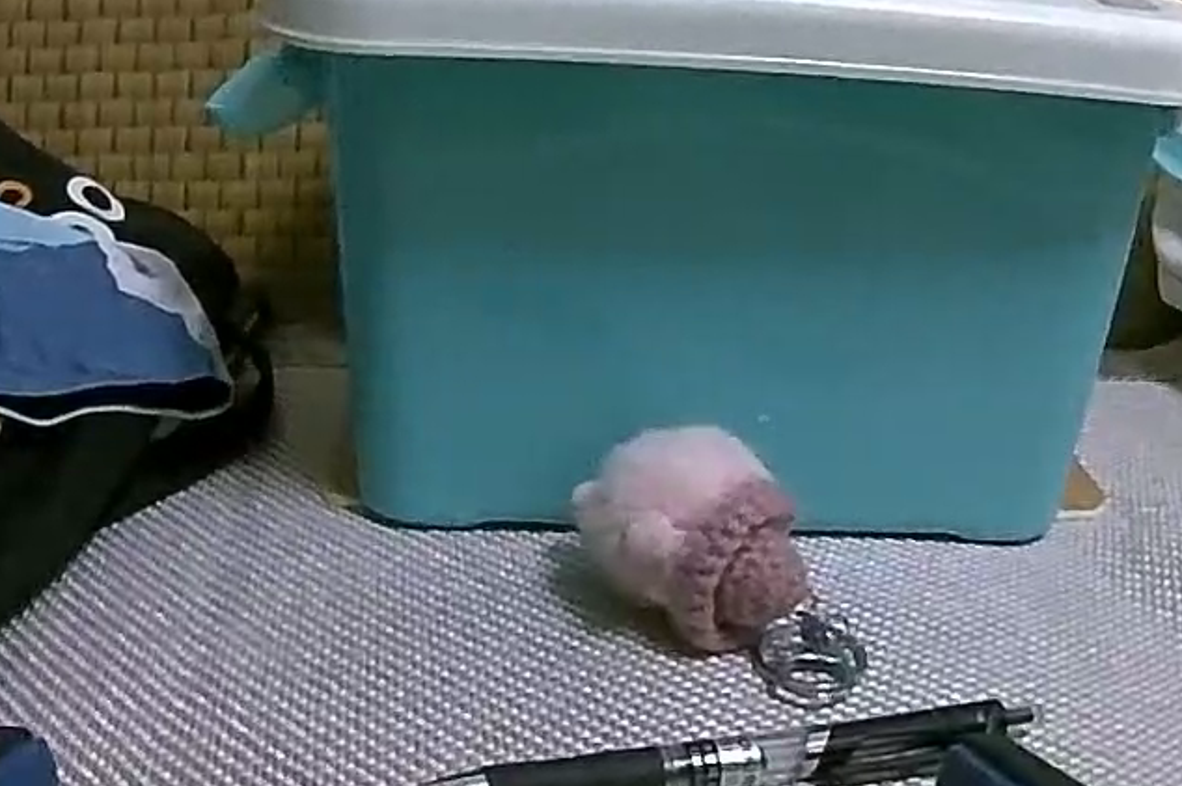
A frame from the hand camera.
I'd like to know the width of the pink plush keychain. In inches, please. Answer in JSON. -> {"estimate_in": 1.7}
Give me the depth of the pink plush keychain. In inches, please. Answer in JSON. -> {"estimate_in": 13.2}
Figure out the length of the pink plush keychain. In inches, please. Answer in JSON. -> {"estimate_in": 3.3}
